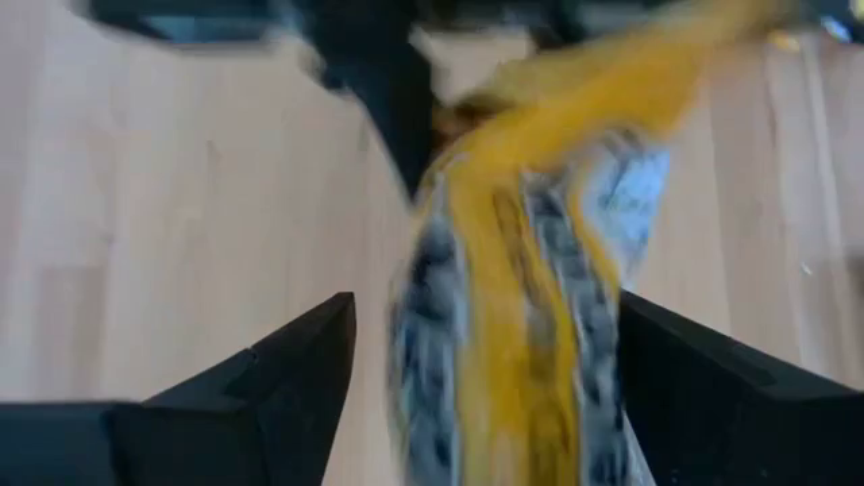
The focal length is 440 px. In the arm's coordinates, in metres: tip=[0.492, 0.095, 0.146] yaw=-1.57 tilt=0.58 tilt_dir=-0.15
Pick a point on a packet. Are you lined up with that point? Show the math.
Packet: pixel (525, 297)
Going straight down, the gripper lands at: (427, 330)
Error right in the picture ≈ 0.004 m
Error up in the picture ≈ 0.002 m
Picture right, in the arm's axes = (cos(yaw), sin(yaw)) = (cos(-1.57), sin(-1.57)) = (0.001, -1.000)
Picture up, in the arm's axes = (-sin(yaw), cos(yaw)) = (1.000, 0.001)
Move = error right × picture right + error up × picture up = 0.004 × (0.001, -1.000) + 0.002 × (1.000, 0.001) = (0.002, -0.004) m
Target = tip + move = (0.492, 0.095) + (0.002, -0.004) = (0.494, 0.091) m
Distance to move = √(0.002² + (-0.004)²) = 0.004 m
Lined up (within 0.02 m)? 0.004 < 0.02, so yes
